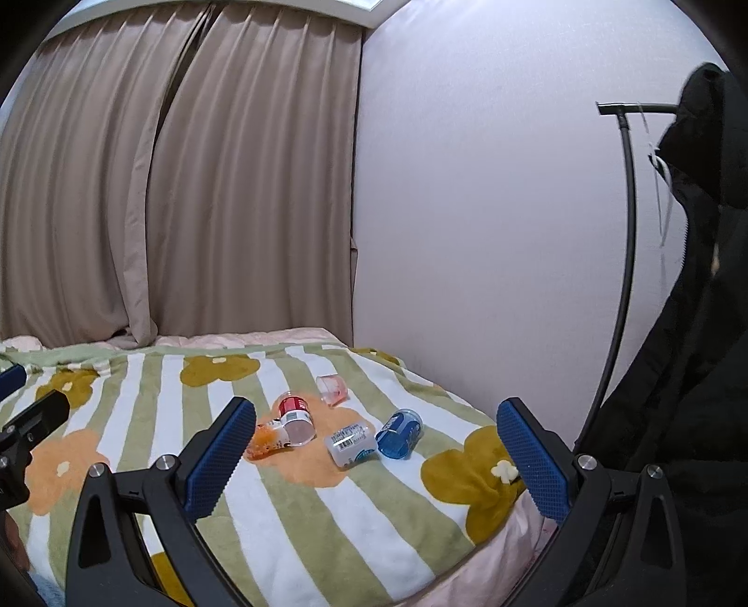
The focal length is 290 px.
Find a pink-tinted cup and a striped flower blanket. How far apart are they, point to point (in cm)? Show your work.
Pink-tinted cup: pixel (333, 391), depth ~ 62.7 cm
Striped flower blanket: pixel (299, 530), depth ~ 29.2 cm
Gap in the image plane ~ 11.5 cm
Depth gap = 62.7 - 29.2 = 33.5 cm
Straight-line distance = sqrt(gap in the image plane**2 + depth gap**2) = sqrt(11.5**2 + 33.5**2) = 35.4 cm
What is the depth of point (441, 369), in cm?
90.0
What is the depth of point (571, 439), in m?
0.524
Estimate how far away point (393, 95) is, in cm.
99.4
